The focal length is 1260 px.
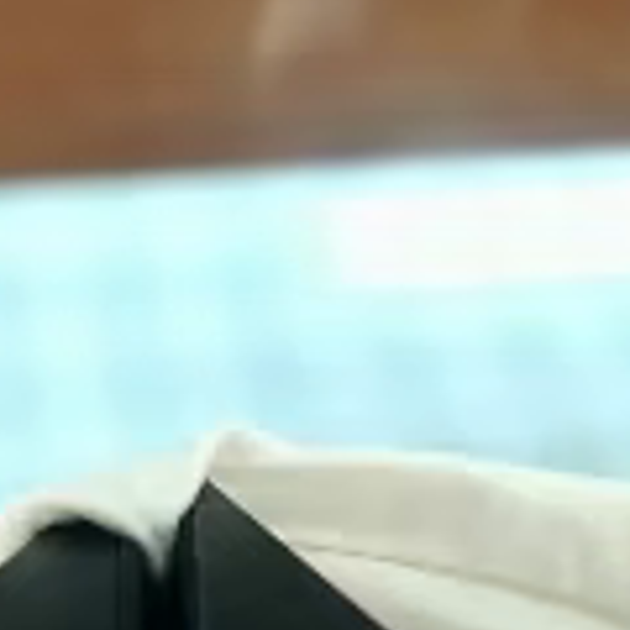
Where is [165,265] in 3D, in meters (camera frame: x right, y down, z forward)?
(-0.087, -0.029, 0.728)

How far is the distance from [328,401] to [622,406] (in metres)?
0.168

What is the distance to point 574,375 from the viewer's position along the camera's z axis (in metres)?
0.738

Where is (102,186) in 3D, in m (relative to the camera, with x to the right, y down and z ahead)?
(-0.127, -0.078, 0.751)

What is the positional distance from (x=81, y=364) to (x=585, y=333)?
0.294 metres

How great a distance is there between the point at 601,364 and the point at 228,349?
0.216 m

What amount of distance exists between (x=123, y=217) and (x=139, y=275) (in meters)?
0.042

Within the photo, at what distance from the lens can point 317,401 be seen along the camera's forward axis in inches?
27.36

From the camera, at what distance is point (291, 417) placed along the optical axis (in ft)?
2.252

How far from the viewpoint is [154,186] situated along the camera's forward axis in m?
0.759

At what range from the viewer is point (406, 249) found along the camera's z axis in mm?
767

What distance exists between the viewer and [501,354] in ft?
2.416

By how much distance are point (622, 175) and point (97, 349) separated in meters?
0.362

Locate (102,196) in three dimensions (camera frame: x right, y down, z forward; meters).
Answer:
(-0.127, -0.071, 0.747)

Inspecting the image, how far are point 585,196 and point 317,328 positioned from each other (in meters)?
0.209

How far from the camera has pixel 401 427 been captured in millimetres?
695

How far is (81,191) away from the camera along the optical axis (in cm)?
74.6

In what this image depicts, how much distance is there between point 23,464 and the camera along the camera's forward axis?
639 mm
